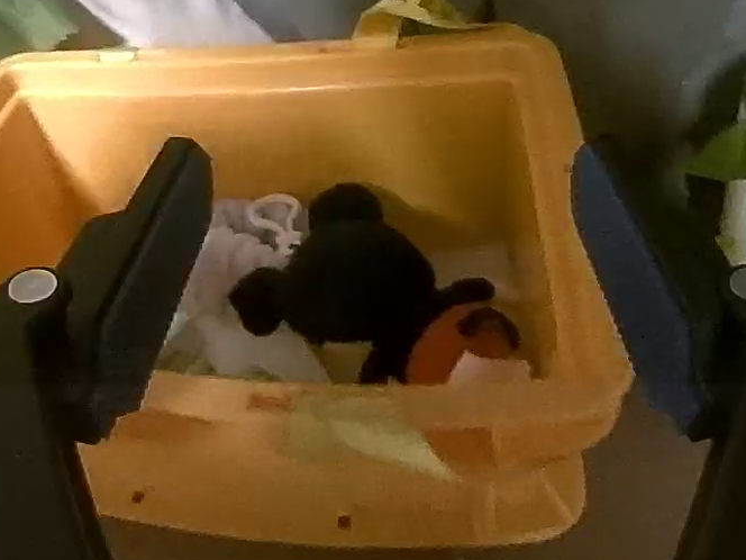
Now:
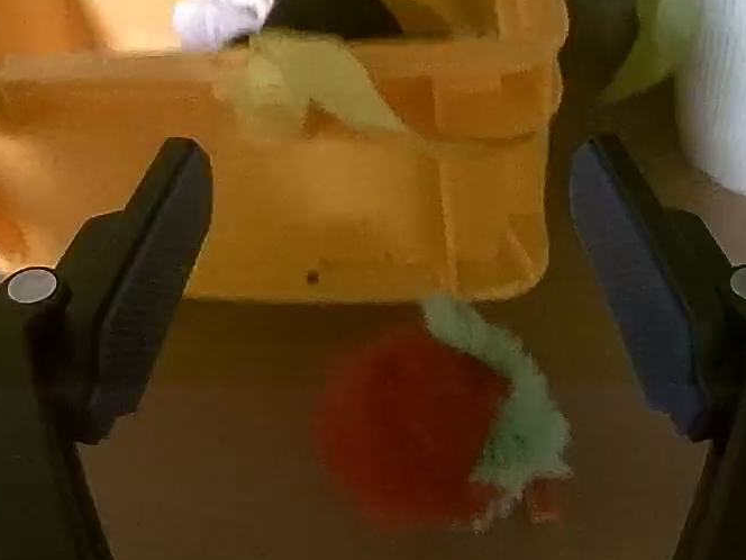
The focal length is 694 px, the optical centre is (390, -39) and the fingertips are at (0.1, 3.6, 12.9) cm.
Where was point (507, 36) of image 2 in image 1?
[569, 368]
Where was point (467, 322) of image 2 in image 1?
out of view
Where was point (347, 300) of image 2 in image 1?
[381, 546]
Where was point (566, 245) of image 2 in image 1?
[598, 476]
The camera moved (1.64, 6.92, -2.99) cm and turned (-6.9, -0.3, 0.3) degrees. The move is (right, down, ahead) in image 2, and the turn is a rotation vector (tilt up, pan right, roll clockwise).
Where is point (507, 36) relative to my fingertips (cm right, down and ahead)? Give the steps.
Match in image 1: (569, 368)
Lens distortion: too large to triangulate
Depth: about 20.5 cm
Right of the camera = (x - centre x) * depth / focal length = (507 - 390) * 20.5 / 694 = 3.5 cm
Down from the camera = (y - centre y) * depth / focal length = (36 - (-39)) * 20.5 / 694 = 2.2 cm
From the fingertips = (right, down, depth) - fingertips = (3.5, 2.2, 20.5) - (0.1, 3.6, 12.9) = (3.4, -1.4, 7.6) cm
Between the fingers? no
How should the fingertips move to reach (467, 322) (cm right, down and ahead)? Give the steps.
Match in image 1: out of view, so can't triangulate
Depth: about 20.4 cm
Right of the camera: about 2.5 cm
Down from the camera: about 11.8 cm
From the fingertips = (right, down, depth) - fingertips = (2.5, 11.8, 20.4) - (0.1, 3.6, 12.9) = (2.4, 8.2, 7.5) cm
Between the fingers? no
